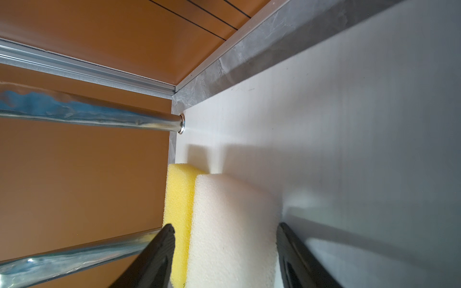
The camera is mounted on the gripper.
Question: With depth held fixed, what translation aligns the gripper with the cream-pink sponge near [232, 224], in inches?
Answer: right: 0.2 in and up: 0.1 in

